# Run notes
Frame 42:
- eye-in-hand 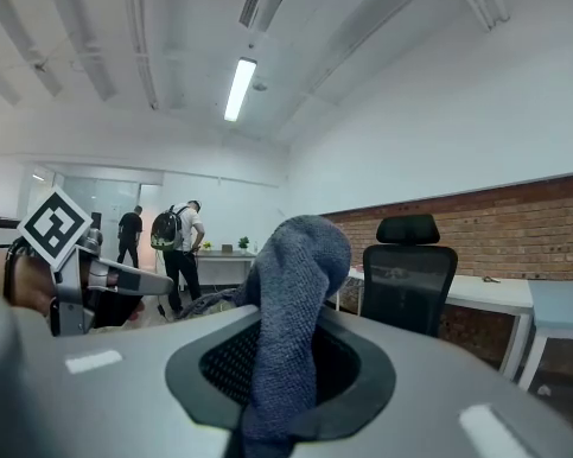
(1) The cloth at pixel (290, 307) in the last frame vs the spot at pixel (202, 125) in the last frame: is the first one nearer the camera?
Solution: yes
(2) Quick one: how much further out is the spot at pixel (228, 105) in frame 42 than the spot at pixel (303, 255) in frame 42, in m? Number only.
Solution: 1.97
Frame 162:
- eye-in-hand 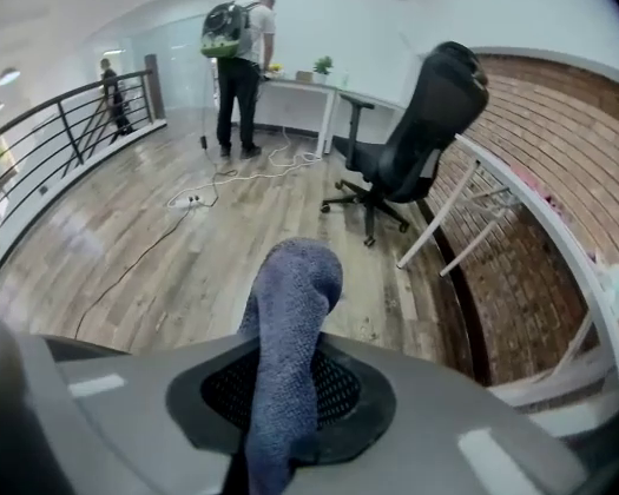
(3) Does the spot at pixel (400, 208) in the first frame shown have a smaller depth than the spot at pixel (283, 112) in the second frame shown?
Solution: yes
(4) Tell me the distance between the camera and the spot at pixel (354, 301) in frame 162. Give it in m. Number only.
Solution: 0.81
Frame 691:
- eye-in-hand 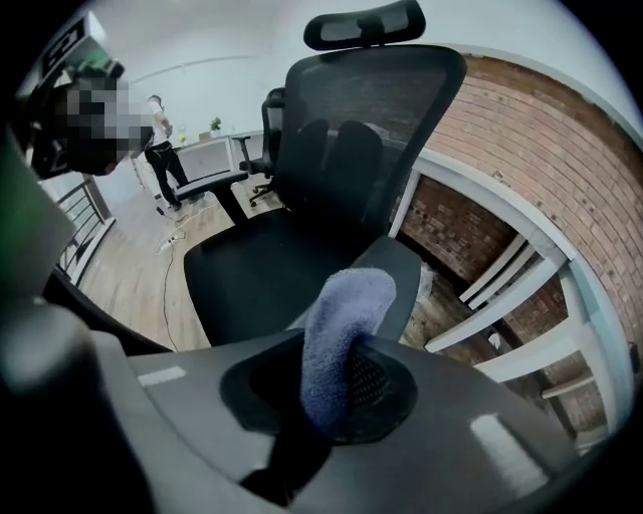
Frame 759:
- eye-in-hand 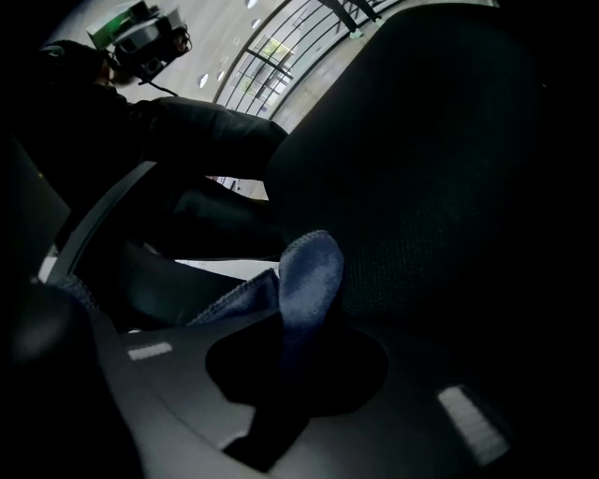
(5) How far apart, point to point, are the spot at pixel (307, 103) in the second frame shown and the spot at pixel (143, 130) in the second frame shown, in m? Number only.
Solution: 2.75
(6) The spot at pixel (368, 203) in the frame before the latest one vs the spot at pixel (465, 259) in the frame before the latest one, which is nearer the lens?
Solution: spot at pixel (368, 203) in the frame before the latest one
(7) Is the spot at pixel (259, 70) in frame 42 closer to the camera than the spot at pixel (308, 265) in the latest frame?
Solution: no
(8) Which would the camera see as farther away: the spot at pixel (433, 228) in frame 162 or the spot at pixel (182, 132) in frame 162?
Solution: spot at pixel (182, 132) in frame 162
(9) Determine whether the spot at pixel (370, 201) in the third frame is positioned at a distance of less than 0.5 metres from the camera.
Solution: yes
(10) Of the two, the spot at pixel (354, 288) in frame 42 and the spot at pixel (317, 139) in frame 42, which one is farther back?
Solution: spot at pixel (317, 139) in frame 42
